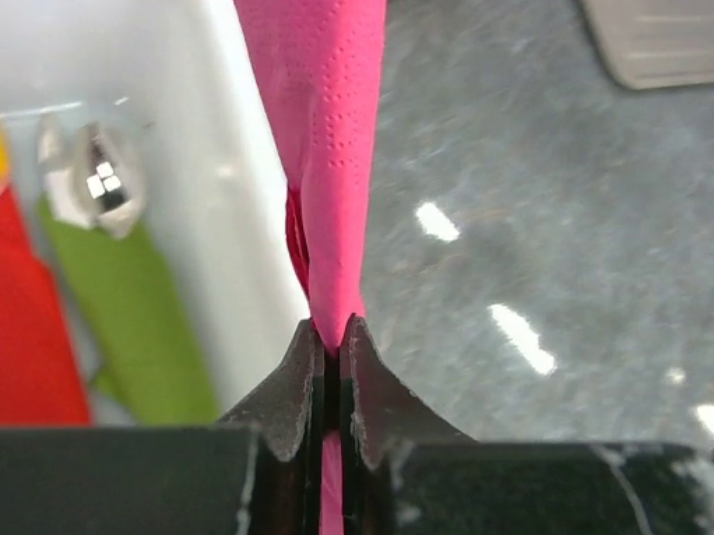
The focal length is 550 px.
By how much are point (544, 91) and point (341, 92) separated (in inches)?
18.99

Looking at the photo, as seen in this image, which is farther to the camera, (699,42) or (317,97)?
(699,42)

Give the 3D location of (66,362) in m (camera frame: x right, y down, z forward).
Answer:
(-0.160, 0.052, 0.295)

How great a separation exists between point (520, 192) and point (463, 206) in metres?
0.064

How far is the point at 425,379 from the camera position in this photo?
40.4 cm

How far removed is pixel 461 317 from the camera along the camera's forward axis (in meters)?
0.428

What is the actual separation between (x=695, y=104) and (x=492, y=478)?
0.716 metres

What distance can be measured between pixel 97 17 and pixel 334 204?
25.6 cm

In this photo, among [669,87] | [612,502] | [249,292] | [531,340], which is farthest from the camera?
[669,87]

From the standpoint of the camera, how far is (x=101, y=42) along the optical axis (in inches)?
12.02

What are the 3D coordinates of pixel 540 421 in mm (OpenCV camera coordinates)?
(144, 121, 435)

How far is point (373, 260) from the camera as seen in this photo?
1.346 ft

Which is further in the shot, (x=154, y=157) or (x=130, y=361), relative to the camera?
(x=154, y=157)

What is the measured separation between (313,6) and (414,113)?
0.378 metres

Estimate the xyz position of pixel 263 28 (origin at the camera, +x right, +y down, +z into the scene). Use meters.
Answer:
(-0.017, -0.043, 0.097)

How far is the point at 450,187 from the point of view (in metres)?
0.454

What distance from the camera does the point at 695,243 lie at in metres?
0.558

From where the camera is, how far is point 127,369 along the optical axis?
0.306 meters

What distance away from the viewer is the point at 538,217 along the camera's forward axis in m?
0.484

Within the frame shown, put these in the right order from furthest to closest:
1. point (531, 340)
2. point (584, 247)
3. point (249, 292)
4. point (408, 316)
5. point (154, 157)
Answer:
point (584, 247) → point (531, 340) → point (408, 316) → point (154, 157) → point (249, 292)

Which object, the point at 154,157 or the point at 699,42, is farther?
the point at 699,42

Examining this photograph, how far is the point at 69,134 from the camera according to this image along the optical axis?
0.337 meters

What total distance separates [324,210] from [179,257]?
259mm
